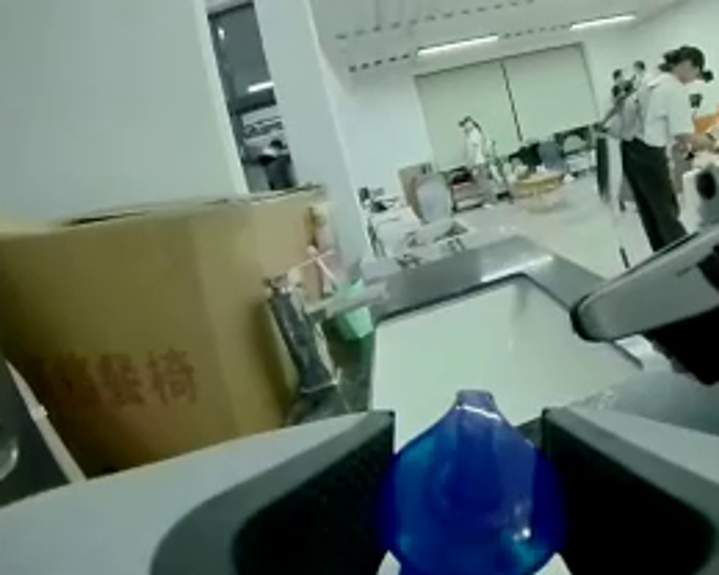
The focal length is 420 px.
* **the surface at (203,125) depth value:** 43.5 inches.
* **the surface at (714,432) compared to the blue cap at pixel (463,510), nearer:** The blue cap at pixel (463,510).
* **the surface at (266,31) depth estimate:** 70.6 inches.
